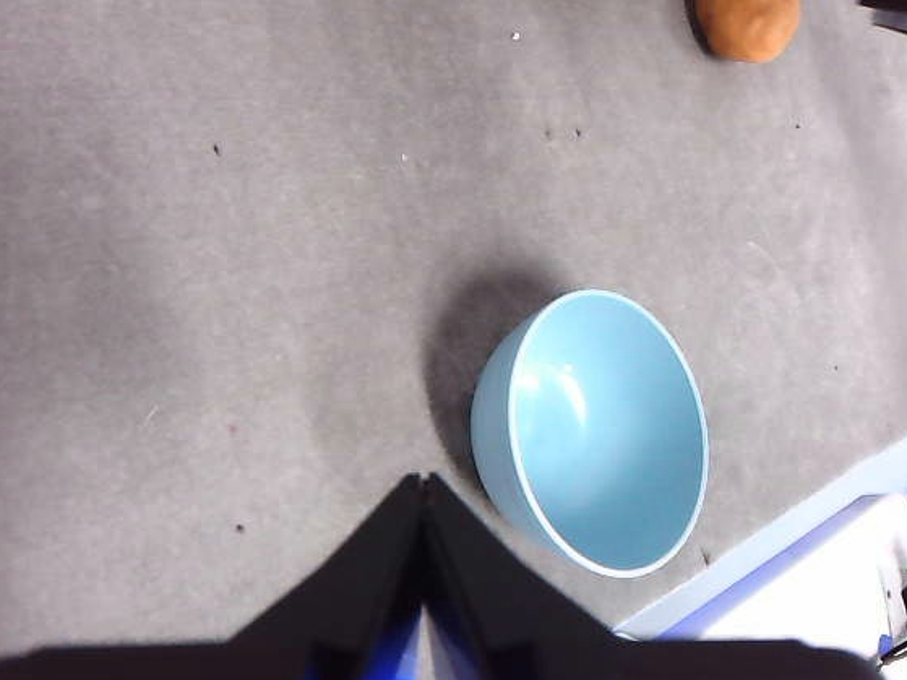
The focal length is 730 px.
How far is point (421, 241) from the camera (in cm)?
34.0
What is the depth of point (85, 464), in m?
0.246
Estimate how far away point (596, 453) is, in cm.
36.2
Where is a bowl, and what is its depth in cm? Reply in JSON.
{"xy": [588, 414], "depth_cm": 36.6}
